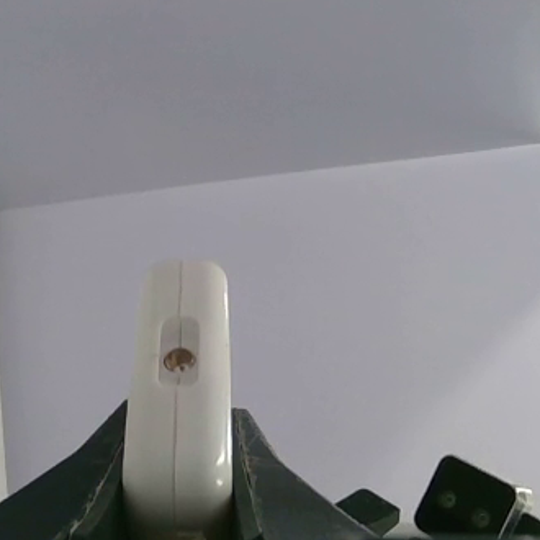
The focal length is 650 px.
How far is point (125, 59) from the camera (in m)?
0.74
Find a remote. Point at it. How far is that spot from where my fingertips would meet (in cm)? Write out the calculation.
Where the fingertips would meet: pixel (187, 416), depth ~ 14.9 cm
Remote: pixel (179, 336), depth ~ 10.9 cm
Forward = object depth - fingertip depth = 10.9 - 14.9 = -4.0 cm
Right of the fingertips ~ 0.0 cm
Down from the fingertips ~ -1.8 cm
Distance = sqrt(forward**2 + right**2 + down**2) = sqrt((-4.0)**2 + 0.0**2 + (-1.8)**2) = 4.4 cm
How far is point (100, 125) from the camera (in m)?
0.85
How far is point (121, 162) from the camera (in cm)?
93.1
